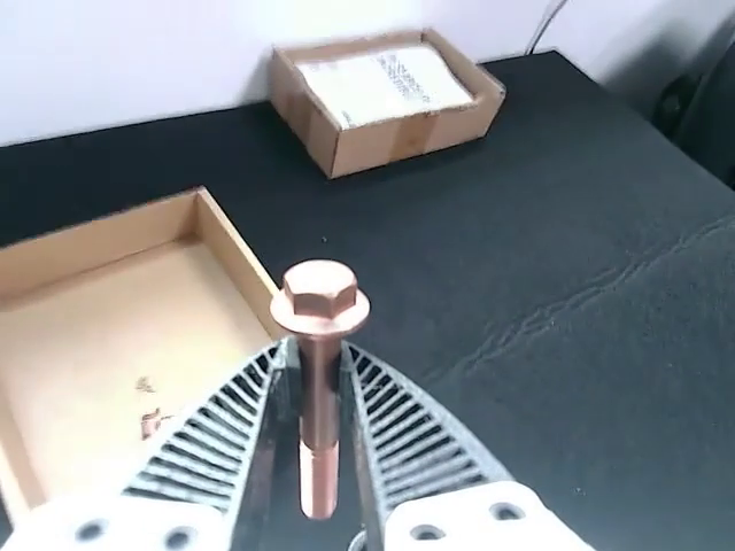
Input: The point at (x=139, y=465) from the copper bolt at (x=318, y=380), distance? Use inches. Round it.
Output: around 2 inches
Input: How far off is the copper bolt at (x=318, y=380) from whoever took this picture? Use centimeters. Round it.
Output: around 12 centimeters
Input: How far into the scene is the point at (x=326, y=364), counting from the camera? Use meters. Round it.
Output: around 0.12 meters
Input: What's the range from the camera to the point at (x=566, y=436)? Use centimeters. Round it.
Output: around 35 centimeters
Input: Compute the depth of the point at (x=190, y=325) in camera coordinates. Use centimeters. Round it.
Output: around 31 centimeters
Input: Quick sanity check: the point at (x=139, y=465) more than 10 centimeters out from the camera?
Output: no
